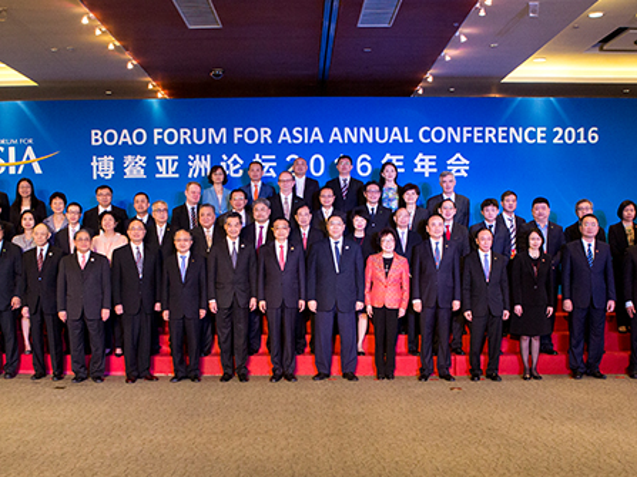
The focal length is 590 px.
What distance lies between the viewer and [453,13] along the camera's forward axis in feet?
17.3

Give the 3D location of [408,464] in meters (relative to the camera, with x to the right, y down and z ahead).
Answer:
(0.51, 1.30, 3.42)

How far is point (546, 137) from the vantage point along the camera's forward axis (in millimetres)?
7470

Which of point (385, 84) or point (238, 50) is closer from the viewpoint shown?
point (238, 50)

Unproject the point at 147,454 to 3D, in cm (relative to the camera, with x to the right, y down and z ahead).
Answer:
(-103, 130, 352)

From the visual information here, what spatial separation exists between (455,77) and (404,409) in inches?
179

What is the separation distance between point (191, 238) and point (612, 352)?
4.15 meters

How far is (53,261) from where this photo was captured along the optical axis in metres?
5.39

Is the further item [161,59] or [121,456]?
[161,59]

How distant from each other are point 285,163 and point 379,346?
2.88m

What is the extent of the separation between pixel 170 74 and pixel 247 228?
2.42 metres

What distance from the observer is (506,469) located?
3377 millimetres

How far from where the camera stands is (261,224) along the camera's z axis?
5636 mm

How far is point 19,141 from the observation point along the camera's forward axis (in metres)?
7.23

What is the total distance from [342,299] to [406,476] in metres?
2.21

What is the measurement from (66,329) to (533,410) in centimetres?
424

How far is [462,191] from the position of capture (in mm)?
7402

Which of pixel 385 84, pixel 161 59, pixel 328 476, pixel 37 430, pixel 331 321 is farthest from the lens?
pixel 385 84

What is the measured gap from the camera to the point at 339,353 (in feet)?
18.6

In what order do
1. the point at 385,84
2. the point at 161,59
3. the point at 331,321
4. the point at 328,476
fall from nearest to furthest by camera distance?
1. the point at 328,476
2. the point at 331,321
3. the point at 161,59
4. the point at 385,84

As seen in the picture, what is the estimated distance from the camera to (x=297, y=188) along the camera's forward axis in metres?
6.58

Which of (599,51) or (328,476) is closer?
(328,476)

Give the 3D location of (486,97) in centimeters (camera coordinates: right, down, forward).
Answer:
(208, -175, 746)
